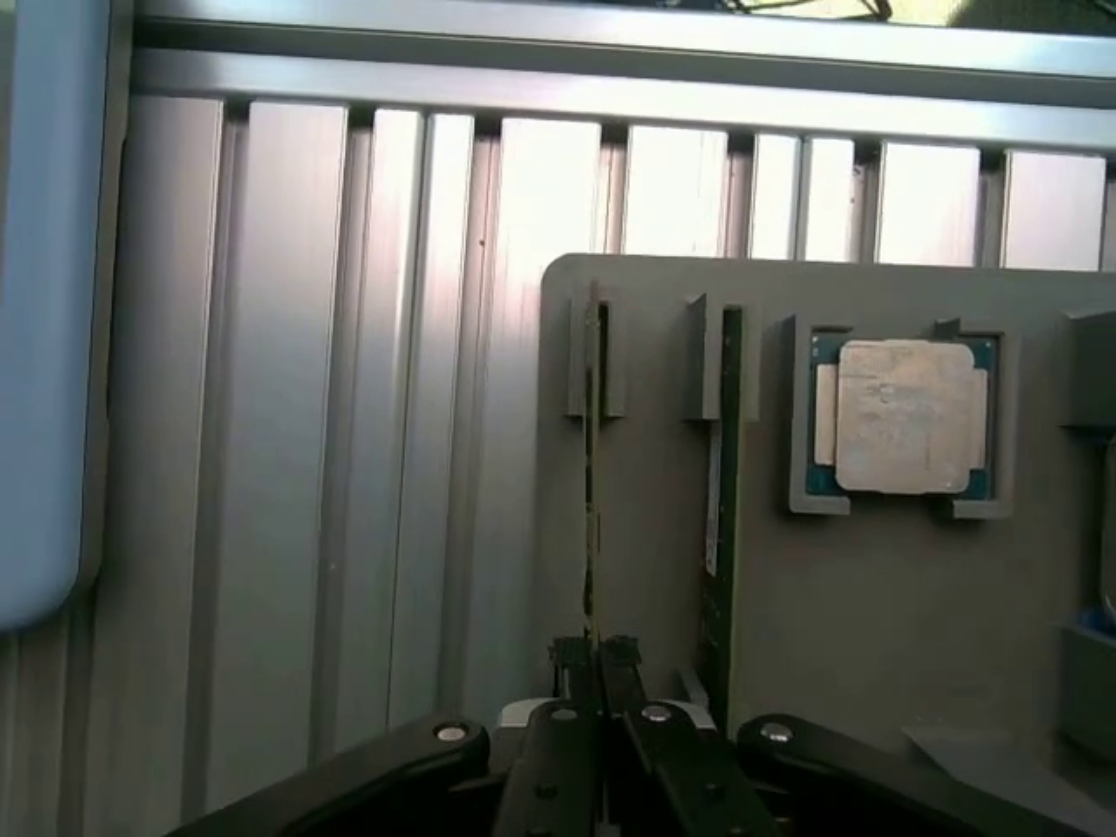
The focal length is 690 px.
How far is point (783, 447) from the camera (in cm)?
20.5
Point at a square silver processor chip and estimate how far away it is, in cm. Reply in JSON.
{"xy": [904, 414], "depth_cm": 19.3}
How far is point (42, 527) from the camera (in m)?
0.179
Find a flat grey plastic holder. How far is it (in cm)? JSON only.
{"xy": [871, 611], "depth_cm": 20.7}
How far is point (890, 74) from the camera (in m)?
0.215
